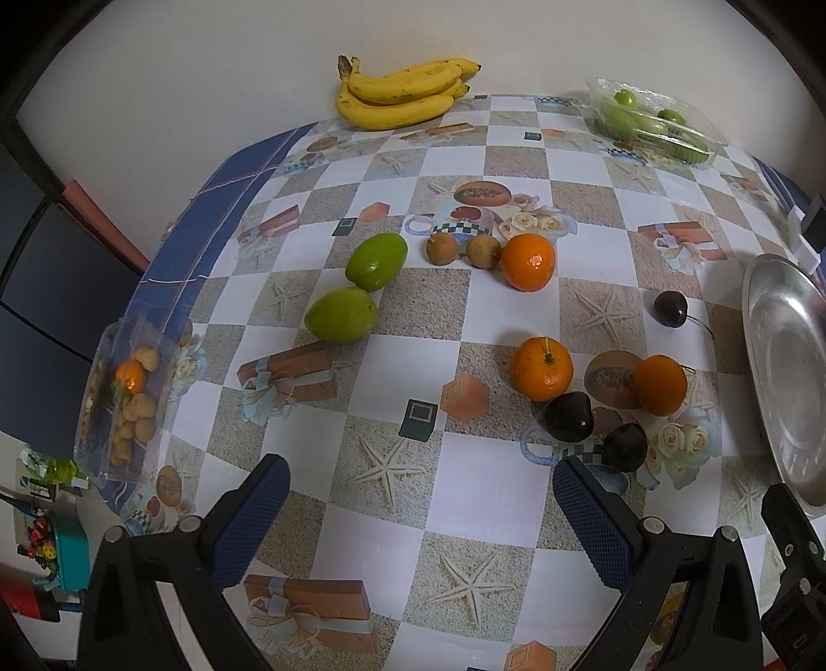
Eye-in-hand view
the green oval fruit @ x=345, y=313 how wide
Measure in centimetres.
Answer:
4.7
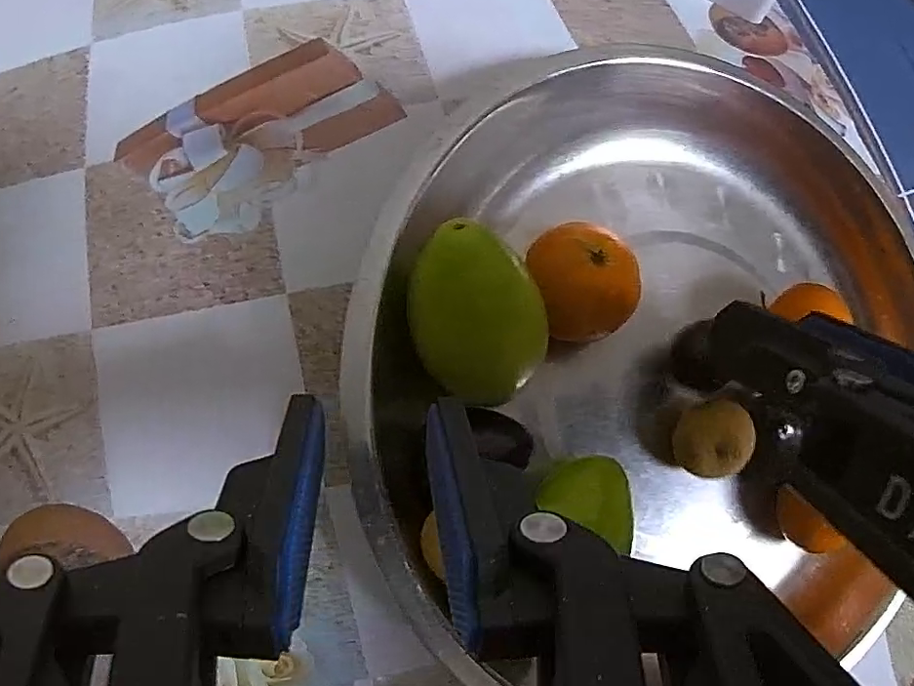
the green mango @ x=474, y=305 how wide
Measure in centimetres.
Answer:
4.2
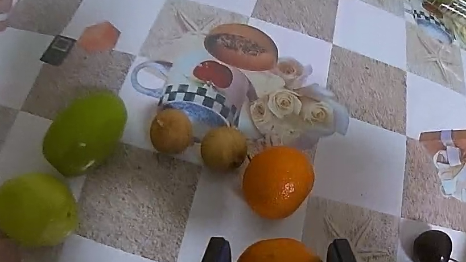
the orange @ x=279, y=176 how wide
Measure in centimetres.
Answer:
4.0
